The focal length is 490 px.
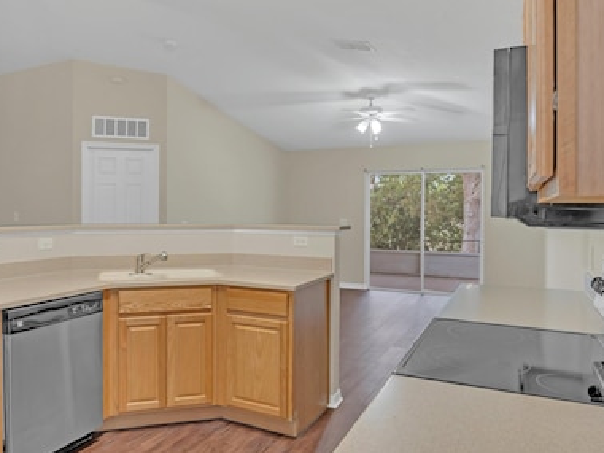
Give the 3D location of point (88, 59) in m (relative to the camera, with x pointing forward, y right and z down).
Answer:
(5.49, -2.51, -1.96)

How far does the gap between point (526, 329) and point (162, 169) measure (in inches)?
197

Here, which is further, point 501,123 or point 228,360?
point 228,360

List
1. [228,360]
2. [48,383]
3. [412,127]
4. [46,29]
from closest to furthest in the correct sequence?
[48,383] < [228,360] < [46,29] < [412,127]

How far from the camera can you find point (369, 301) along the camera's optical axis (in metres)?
7.45

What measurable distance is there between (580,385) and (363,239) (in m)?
7.33

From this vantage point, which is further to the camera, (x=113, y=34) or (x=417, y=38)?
(x=113, y=34)

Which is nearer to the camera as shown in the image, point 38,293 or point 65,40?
point 38,293

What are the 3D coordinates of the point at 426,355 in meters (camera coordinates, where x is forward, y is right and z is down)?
(1.40, 0.34, 0.36)

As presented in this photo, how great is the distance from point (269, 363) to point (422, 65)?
10.5ft

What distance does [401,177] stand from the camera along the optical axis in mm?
8553

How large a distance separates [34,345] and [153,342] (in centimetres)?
71

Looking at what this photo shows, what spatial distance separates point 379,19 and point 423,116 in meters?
3.36

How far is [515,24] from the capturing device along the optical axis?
354 cm

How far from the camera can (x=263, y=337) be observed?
9.43ft

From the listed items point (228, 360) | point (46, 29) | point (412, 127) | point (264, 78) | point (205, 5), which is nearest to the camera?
point (228, 360)

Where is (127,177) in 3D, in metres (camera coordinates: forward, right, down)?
(5.81, -2.15, -0.61)

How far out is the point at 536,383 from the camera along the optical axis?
49.1 inches

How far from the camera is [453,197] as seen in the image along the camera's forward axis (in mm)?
8387

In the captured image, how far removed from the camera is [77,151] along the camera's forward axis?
18.1ft

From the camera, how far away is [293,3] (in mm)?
3589

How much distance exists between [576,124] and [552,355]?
1085mm

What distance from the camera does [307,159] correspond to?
29.6 feet
